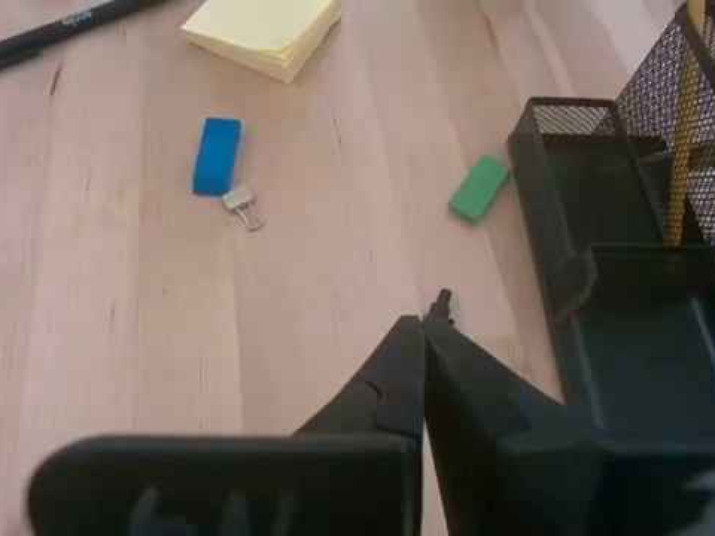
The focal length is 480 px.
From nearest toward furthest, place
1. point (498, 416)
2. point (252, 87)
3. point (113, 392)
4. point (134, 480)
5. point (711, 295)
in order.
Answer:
point (134, 480) → point (498, 416) → point (113, 392) → point (711, 295) → point (252, 87)

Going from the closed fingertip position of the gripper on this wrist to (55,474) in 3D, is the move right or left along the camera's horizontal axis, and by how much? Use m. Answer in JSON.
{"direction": "left", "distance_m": 0.037}

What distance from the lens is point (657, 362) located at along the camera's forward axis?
0.243m

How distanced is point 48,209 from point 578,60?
1.156 ft

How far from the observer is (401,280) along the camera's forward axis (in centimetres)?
25.7

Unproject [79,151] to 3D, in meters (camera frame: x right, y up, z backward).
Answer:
(-0.155, 0.066, -0.277)

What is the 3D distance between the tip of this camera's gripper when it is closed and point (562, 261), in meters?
0.155

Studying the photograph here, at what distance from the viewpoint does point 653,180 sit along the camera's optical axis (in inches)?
9.96

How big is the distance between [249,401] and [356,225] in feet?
0.353

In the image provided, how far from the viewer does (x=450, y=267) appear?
0.262 metres

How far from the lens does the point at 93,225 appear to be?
25.8 cm

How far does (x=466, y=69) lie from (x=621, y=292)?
18.2cm

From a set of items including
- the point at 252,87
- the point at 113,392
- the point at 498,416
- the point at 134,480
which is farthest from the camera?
the point at 252,87

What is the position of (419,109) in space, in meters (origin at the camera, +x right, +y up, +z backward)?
(0.040, 0.102, -0.310)

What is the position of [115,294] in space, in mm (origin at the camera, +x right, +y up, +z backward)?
(-118, -13, -243)

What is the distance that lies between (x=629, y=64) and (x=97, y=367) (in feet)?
1.278

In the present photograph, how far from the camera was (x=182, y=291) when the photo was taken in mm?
246

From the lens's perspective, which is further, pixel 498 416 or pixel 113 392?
pixel 113 392

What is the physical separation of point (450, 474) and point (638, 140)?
25.1 cm

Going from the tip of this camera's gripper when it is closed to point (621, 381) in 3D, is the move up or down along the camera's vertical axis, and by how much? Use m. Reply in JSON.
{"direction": "down", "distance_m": 0.039}

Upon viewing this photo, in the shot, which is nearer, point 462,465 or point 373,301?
point 462,465

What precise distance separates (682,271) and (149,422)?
265mm

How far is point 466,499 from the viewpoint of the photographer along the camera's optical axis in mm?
70

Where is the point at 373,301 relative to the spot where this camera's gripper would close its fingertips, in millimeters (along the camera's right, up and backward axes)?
(-7, 1, -142)

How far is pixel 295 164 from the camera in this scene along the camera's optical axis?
284mm

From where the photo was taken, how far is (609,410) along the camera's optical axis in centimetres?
23.1

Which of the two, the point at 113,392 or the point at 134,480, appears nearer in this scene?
the point at 134,480
